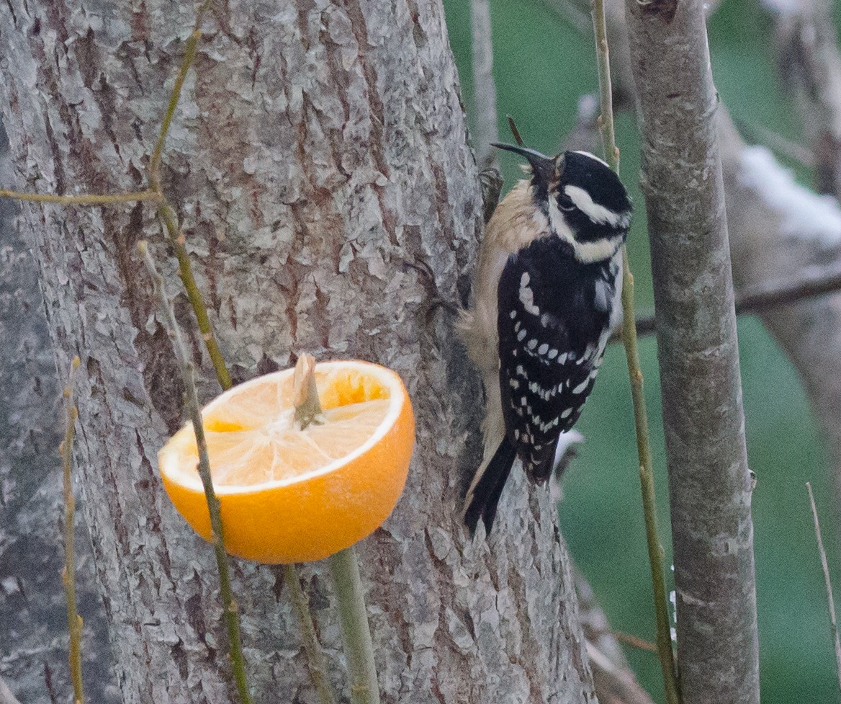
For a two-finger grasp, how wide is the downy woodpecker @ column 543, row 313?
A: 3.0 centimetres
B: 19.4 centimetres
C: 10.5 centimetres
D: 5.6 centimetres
D
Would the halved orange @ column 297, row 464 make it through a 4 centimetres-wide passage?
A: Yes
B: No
B
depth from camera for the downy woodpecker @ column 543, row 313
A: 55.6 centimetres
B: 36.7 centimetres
A
